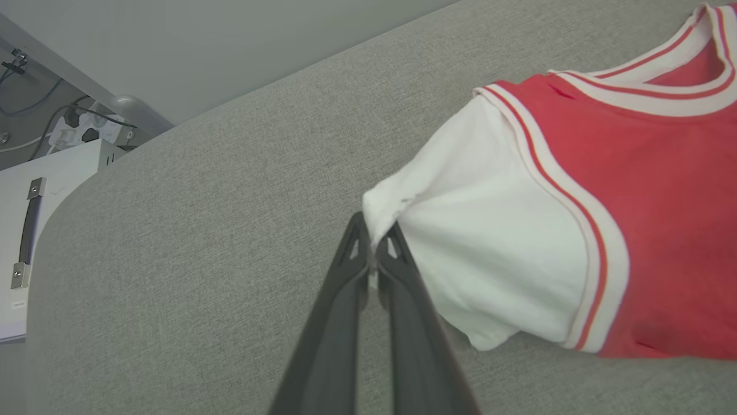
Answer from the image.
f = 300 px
the point at (x=376, y=331) depth estimate (millimeters) ... 177
Euclidean distance the point at (x=507, y=195) to the point at (x=189, y=41) (millimeters) ... 470
the point at (x=189, y=41) depth (from camera) (millimeters) ... 400
the point at (x=206, y=366) depth (from camera) (millimeters) ... 187
which farther the point at (x=507, y=195) or the point at (x=128, y=379) ... point at (x=128, y=379)
the point at (x=336, y=74) distance from lens (millimeters) ... 261
camera-to-point at (x=157, y=99) distance (millimeters) ... 468
